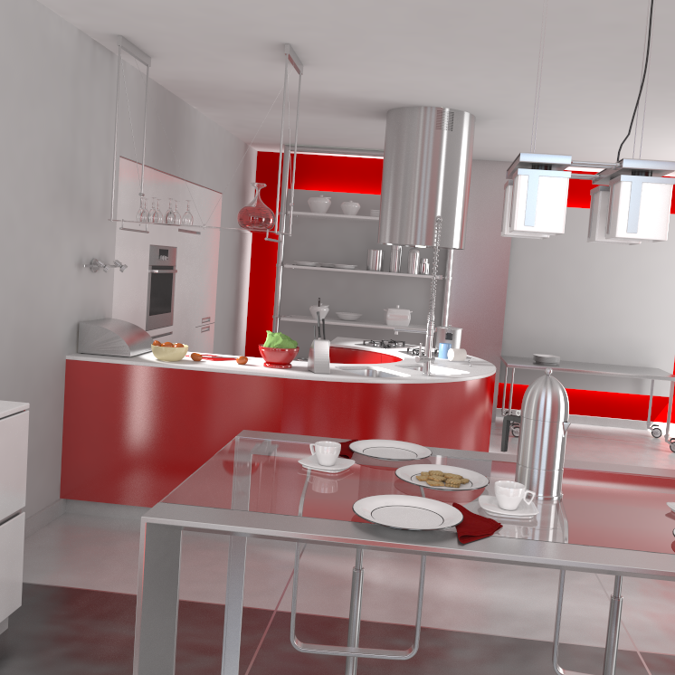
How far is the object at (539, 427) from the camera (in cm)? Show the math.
Edges: (549, 368), (539, 501)
Real size ≈ 29.8 cm
Size in pixels = √((549 - 539)² + (501 - 368)²) = 133 px
Focal length ≈ 800 px
Depth = focal length · real size / size in pixels = 800 · 29.8 / 133 = 179.2 cm
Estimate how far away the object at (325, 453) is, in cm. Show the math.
Edges: (310, 448), (340, 448)
Real size ≈ 7.3 cm
Size in pixels = 340 - 310 = 30 px
Depth = focal length · real size / size in pixels = 800 · 7.3 / 30 = 194.7 cm
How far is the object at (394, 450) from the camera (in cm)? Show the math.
Edges: (349, 445), (430, 453)
Real size ≈ 21.3 cm
Size in pixels = √((430 - 349)² + (453 - 445)²) = 81 px
Depth = focal length · real size / size in pixels = 800 · 21.3 / 81 = 210.4 cm
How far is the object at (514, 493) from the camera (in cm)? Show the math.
Edges: (495, 494), (534, 494)
Real size ≈ 8.1 cm
Size in pixels = 534 - 495 = 39 px
Depth = focal length · real size / size in pixels = 800 · 8.1 / 39 = 166.2 cm
